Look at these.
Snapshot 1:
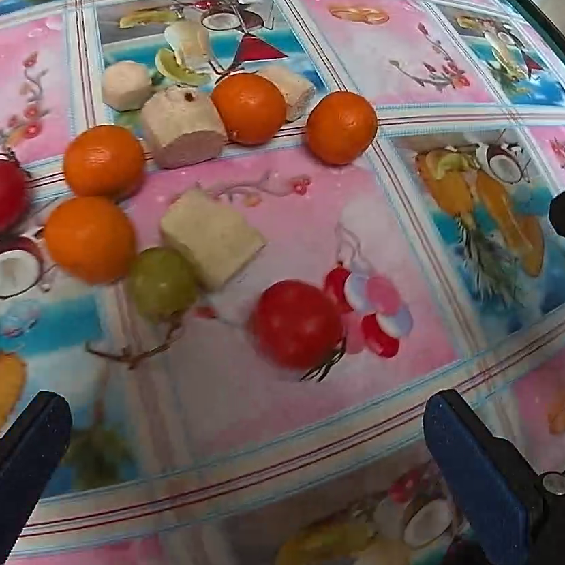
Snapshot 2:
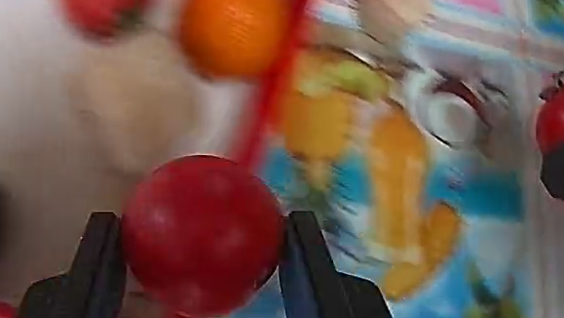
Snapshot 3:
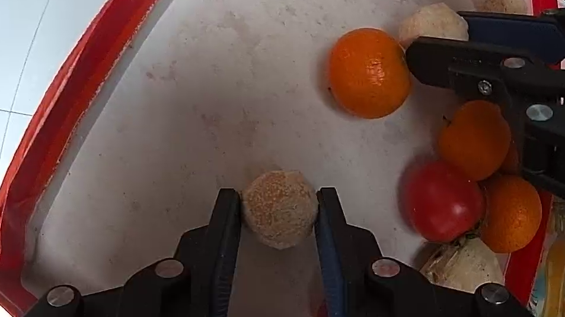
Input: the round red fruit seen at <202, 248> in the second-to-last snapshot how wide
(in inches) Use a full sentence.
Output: From the image, the width of the round red fruit seen at <202, 248> in the second-to-last snapshot is estimated at 1.2 inches.
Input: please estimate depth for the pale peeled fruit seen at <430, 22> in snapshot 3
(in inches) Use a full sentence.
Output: The distance between the lens and the pale peeled fruit seen at <430, 22> in snapshot 3 is 5.1 inches.
